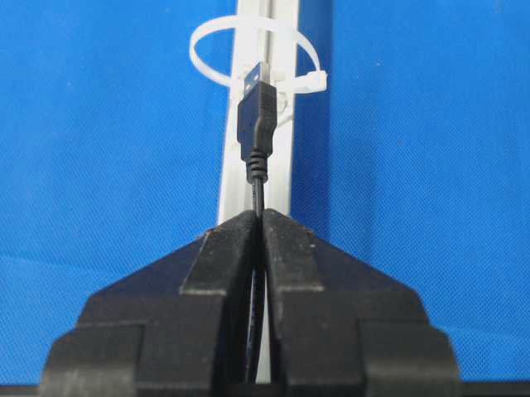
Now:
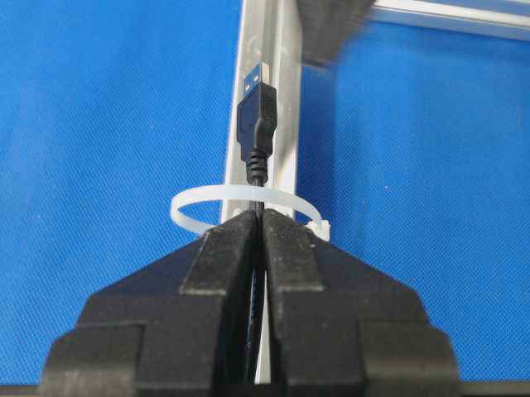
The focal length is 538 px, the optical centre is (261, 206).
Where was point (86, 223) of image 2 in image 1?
[112, 91]
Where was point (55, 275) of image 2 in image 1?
[86, 133]
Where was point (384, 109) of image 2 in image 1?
out of view
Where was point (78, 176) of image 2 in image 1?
[103, 52]
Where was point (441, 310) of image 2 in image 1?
[425, 167]
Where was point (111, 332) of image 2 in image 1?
on the gripper
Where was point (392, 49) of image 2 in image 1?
out of view
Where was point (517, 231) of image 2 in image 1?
[494, 104]
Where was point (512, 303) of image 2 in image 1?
[488, 162]
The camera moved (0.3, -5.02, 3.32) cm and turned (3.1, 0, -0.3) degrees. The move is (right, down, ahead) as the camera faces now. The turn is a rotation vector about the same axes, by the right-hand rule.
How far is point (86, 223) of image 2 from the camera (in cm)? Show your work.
Match in image 1: (112, 91)
Lens distortion: small
Corrected for the turn = (112, 91) rotated by (-3.1, 0, 0.3) degrees = (114, 120)
Disparity in y = 120 - 223 = -103 px
Pixels from centre = 120 - 206 = -86 px
Depth = (focal length * move down - pixels from centre * move ahead) / disparity = (538 * (-5.02) - (-86) * 3.32) / (-103) = (-2700.76 - (-285.52)) / (-103) = -2415.24 / (-103) = 23.4 cm
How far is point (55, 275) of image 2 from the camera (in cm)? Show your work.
Match in image 1: (86, 133)
Lens distortion: small
Corrected for the turn = (86, 133) rotated by (-3.1, 0, 0.3) degrees = (87, 162)
Disparity in y = 162 - 275 = -113 px
Pixels from centre = 162 - 206 = -44 px
Depth = (focal length * move down - pixels from centre * move ahead) / disparity = (538 * (-5.02) - (-44) * 3.32) / (-113) = (-2700.76 - (-146.08)) / (-113) = -2554.68 / (-113) = 22.6 cm
